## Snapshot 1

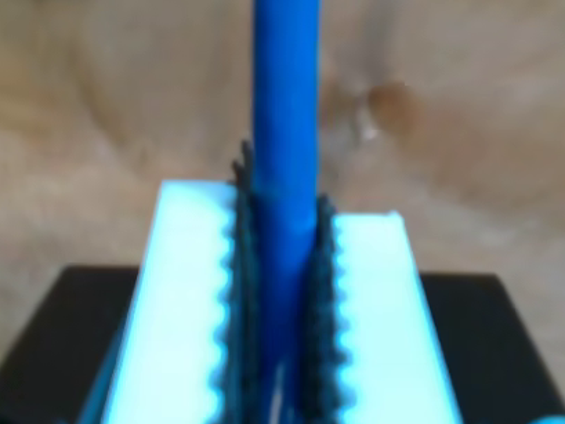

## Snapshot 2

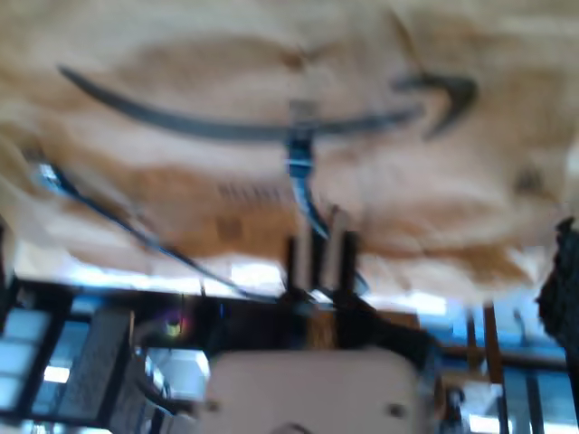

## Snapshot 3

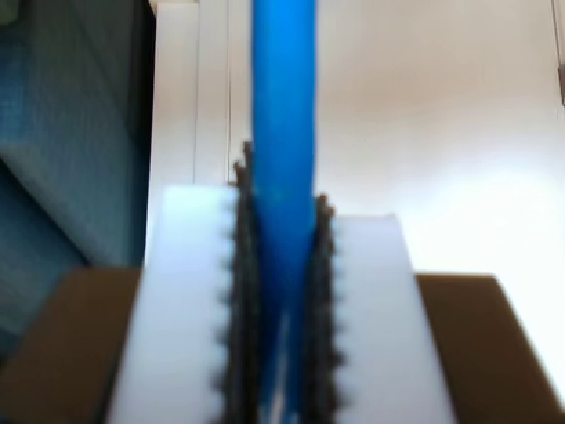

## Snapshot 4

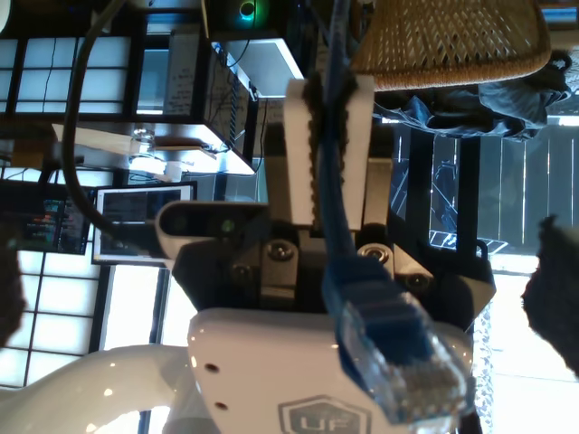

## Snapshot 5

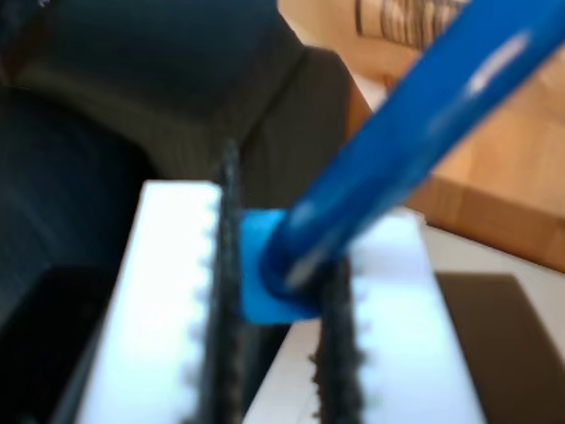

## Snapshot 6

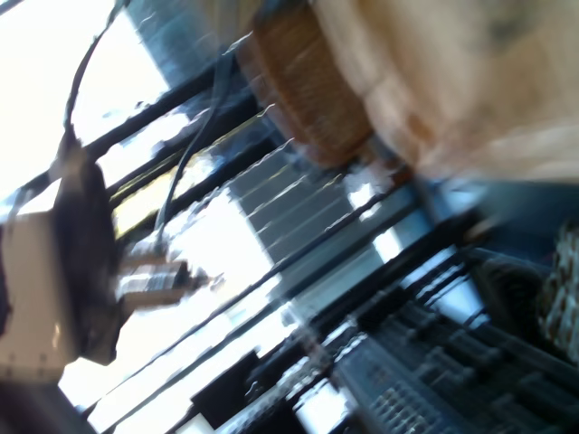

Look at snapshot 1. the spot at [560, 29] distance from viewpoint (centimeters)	17.6
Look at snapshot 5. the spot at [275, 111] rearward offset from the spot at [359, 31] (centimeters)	77.2
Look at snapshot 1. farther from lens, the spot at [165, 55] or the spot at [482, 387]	spot at [165, 55]
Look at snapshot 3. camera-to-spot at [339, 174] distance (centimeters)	186.7
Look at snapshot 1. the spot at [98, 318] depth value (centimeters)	9.0
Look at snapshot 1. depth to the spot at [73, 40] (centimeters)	18.2
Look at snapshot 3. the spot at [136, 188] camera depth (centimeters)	185.8
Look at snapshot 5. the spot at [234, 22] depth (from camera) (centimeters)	106.6
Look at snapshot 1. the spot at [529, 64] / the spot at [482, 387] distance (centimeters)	11.6
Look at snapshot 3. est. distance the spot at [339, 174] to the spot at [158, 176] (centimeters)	41.1
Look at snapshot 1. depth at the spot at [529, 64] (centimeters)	18.0
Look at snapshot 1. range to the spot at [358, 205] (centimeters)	20.0
